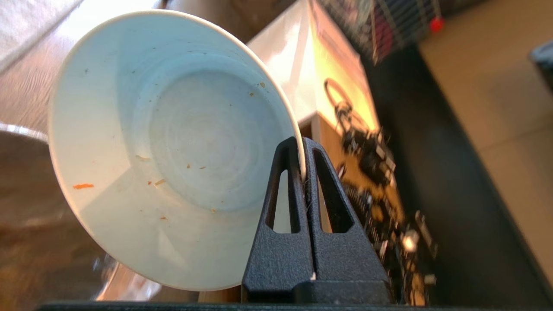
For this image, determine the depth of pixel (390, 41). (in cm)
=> Around 90 centimeters.
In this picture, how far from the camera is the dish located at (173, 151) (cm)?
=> Roughly 19 centimeters.
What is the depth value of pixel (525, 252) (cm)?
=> I'd say 58 centimeters.
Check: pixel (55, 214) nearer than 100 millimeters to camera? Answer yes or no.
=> no
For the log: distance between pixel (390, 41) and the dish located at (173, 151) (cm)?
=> About 92 centimeters apart.
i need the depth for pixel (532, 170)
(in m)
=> Somewhere near 0.64 meters.
